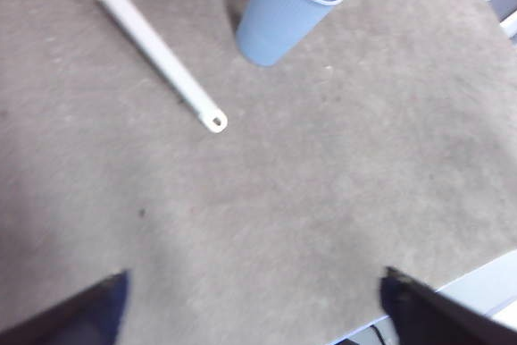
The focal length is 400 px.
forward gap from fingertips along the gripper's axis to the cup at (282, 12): 322 millimetres
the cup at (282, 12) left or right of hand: right
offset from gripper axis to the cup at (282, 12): right: 25 millimetres and up: 104 millimetres
